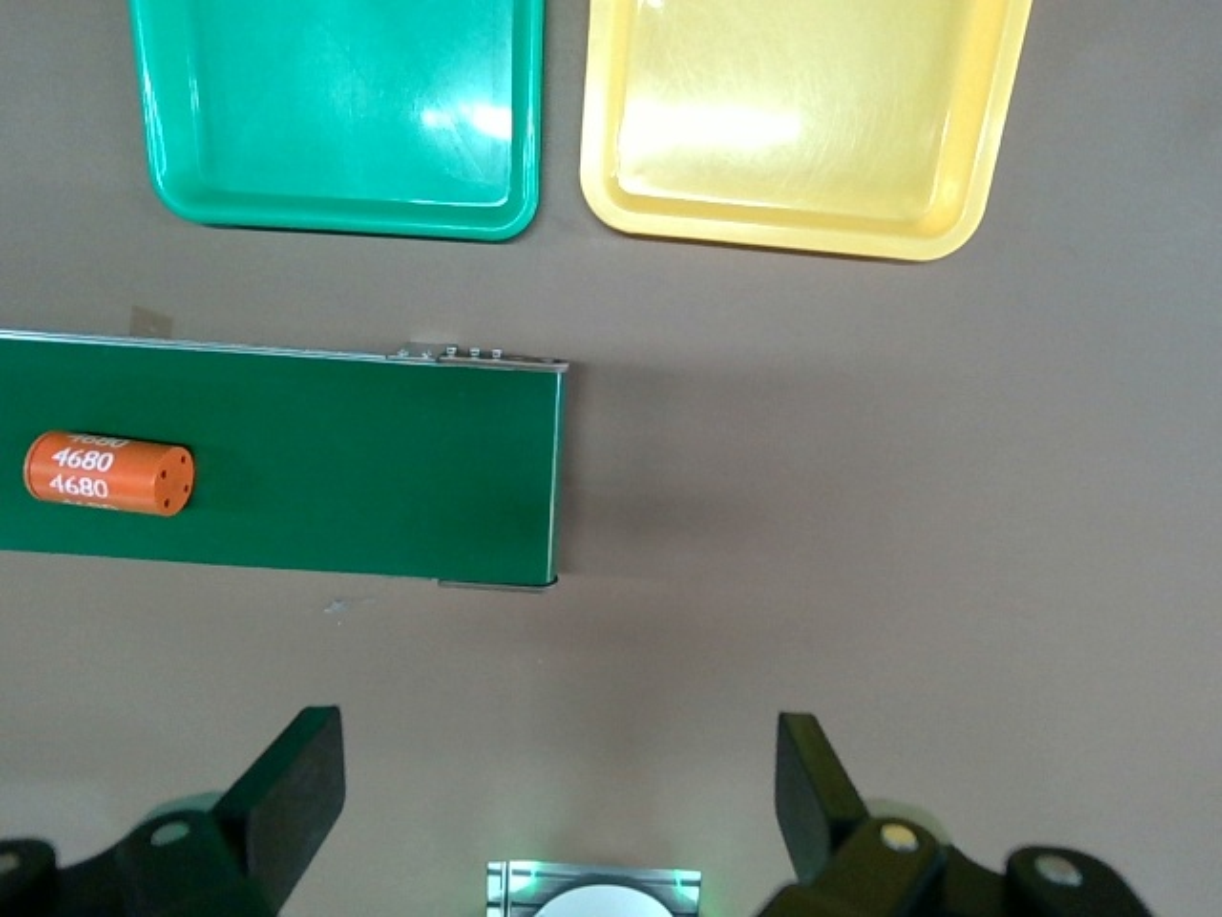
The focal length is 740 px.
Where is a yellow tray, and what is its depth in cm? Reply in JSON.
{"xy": [816, 125], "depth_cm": 48.8}
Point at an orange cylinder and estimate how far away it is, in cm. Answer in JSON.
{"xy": [83, 469], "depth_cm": 46.4}
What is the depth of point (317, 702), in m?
0.624
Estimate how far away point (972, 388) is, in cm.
54.1
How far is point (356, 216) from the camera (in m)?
0.487
